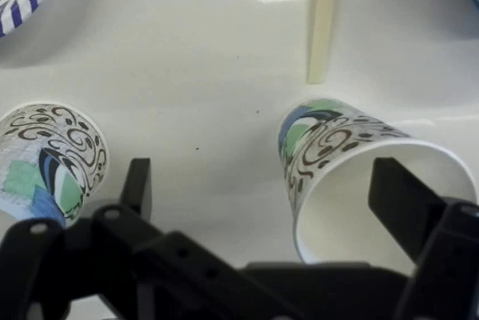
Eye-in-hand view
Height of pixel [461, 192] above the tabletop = 4.4 inches
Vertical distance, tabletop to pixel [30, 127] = 1.5 inches
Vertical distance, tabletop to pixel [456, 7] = 0.0 inches
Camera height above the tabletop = 10.8 inches
